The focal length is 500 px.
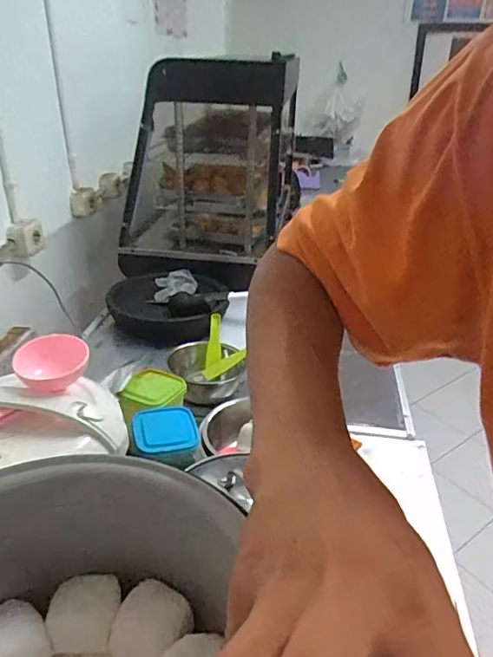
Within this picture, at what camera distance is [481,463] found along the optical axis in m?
1.915

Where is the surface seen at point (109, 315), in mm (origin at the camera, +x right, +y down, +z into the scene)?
(-367, -36, 1348)

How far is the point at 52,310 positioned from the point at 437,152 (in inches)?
47.08

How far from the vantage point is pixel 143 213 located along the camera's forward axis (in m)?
1.488

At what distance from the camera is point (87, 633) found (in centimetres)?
49.5

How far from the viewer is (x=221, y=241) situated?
1.559 meters

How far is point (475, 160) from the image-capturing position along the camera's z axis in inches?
10.14

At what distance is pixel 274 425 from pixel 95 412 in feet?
1.488

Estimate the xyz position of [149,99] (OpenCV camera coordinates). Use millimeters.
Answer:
(-266, -632, 1384)

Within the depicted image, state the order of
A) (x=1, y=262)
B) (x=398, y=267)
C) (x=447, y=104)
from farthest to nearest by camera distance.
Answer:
(x=1, y=262) → (x=398, y=267) → (x=447, y=104)

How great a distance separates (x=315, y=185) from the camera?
262.6 cm

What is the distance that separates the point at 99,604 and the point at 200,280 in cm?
108.7

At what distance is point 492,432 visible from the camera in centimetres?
29.8

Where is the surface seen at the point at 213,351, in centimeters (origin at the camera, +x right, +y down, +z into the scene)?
(-7.3, 5.2, 112.7)

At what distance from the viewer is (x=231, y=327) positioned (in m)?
1.334

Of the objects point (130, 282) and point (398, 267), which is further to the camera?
point (130, 282)

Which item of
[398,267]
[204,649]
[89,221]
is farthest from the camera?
[89,221]

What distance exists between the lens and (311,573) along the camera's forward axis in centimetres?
17.7

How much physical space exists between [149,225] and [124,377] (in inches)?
30.95

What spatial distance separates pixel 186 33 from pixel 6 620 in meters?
2.048

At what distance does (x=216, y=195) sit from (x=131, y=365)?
0.737m

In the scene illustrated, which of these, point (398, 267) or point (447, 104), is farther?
point (398, 267)

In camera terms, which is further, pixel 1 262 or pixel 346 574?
pixel 1 262
